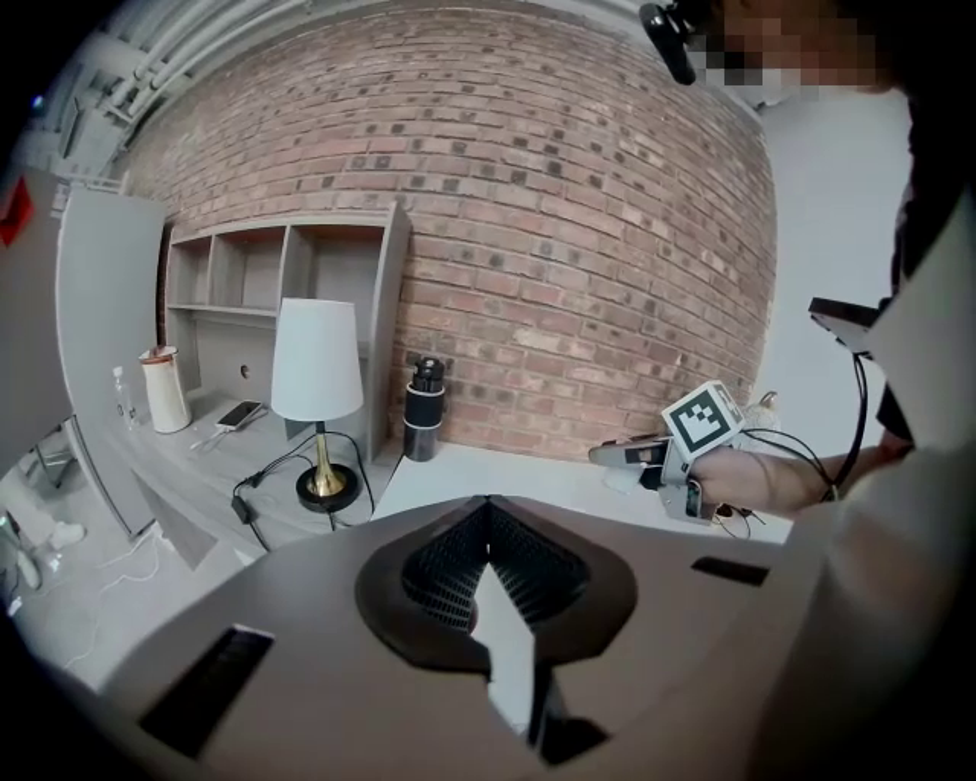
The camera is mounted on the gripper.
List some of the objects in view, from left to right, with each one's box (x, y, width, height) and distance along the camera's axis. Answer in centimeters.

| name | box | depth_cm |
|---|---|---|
| white table lamp | [271, 299, 92, 214] | 29.2 |
| black tumbler | [404, 357, 41, 105] | 50.3 |

